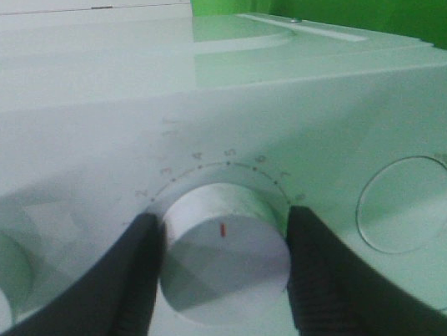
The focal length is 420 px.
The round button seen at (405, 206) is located 0.060 m from the end effector's fingertips.
